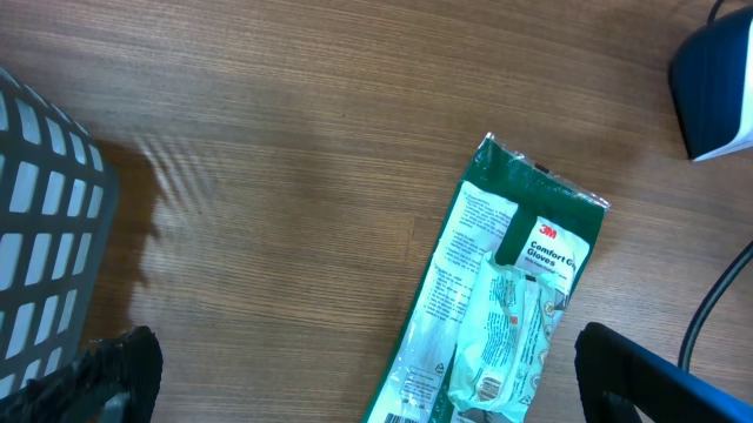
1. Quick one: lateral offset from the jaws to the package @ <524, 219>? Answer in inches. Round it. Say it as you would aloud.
Five inches right
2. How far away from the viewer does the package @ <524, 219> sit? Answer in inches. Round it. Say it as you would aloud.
Thirteen inches
